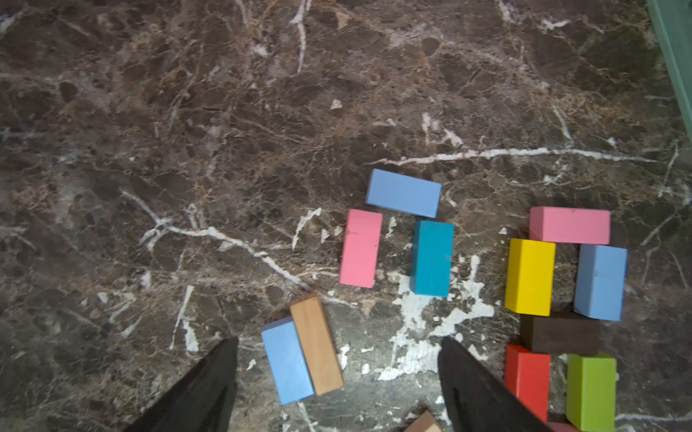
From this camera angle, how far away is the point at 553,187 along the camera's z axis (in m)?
0.227

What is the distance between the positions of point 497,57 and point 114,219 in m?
0.378

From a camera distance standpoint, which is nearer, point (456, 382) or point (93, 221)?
point (456, 382)

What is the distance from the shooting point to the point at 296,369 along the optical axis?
0.202 metres

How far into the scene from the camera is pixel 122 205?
0.215 metres

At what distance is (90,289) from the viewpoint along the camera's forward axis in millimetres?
213

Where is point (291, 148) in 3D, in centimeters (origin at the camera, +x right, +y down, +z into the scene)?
(-4.3, -5.7, 22.0)

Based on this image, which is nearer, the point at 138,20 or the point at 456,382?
the point at 456,382

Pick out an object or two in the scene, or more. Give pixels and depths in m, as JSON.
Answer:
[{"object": "light blue brick", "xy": [403, 192], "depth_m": 0.207}, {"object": "teal brick", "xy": [431, 257], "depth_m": 0.207}, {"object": "pink brick", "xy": [360, 248], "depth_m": 0.205}]

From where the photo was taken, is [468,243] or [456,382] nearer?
[456,382]

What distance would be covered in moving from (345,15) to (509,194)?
0.219 m

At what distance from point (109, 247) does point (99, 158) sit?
0.075m

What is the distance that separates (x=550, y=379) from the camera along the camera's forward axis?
0.224 m

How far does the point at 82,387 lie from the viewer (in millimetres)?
211

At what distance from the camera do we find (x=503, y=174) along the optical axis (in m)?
0.226

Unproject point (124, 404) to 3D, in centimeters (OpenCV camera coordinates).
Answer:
(-18.9, 15.7, 21.2)

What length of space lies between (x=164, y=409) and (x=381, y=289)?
7.12 inches

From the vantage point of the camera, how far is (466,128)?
0.225 m
